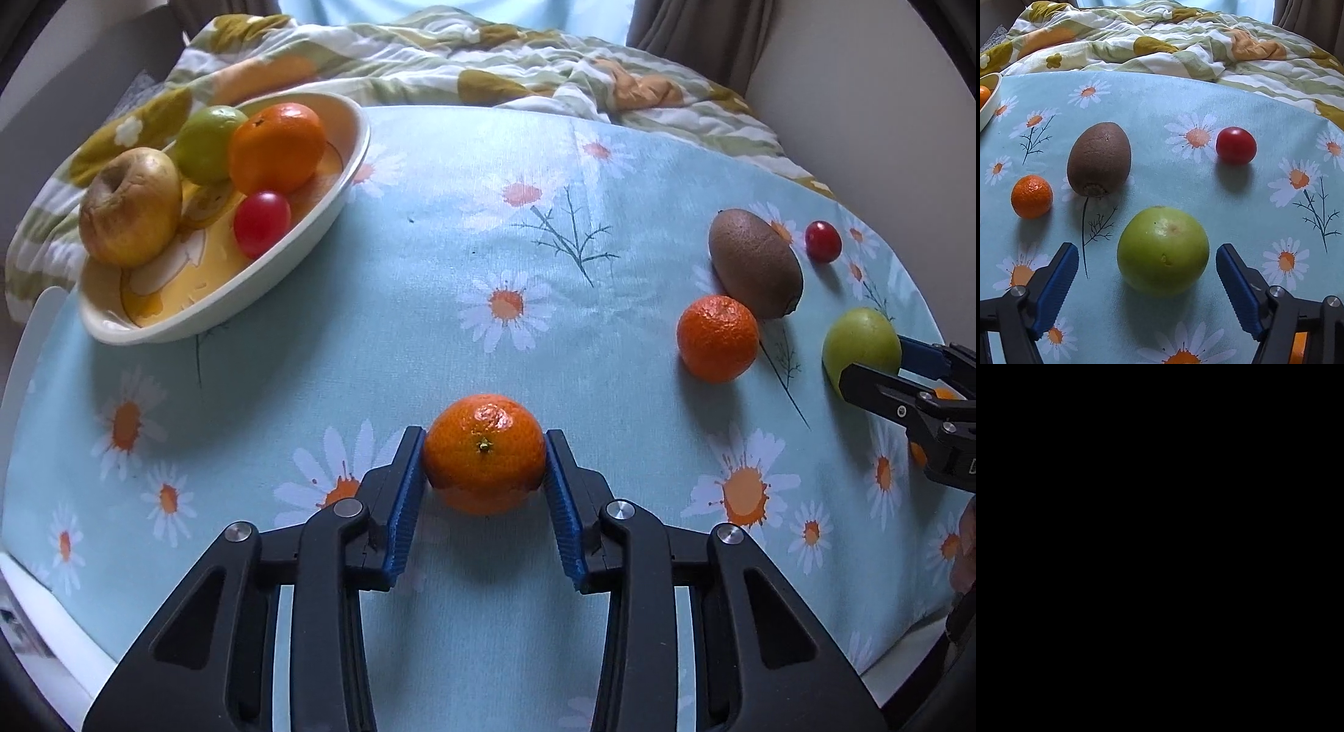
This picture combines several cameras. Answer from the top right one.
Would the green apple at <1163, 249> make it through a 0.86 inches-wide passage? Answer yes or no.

no

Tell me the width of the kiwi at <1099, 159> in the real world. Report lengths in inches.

1.9 inches

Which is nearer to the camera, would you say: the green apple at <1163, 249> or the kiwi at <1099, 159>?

the green apple

